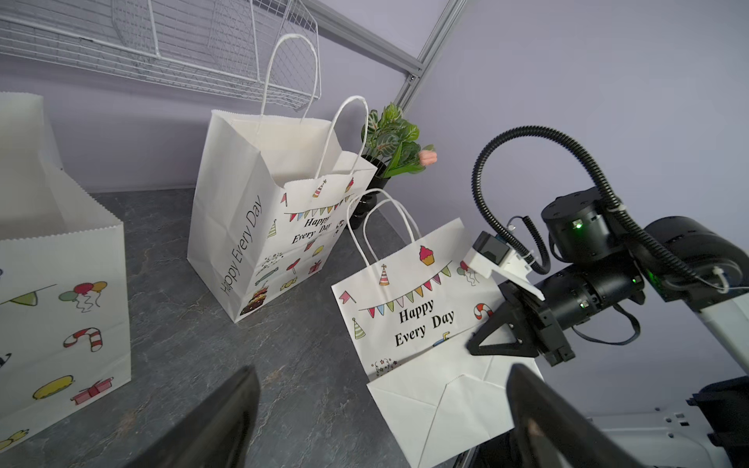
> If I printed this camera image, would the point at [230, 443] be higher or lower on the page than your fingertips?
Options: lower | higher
lower
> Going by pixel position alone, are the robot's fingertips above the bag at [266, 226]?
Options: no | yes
no
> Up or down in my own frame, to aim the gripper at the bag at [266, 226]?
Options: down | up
down
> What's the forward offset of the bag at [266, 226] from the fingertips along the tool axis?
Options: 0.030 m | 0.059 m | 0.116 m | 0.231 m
0.231 m
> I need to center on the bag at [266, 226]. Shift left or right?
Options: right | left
left
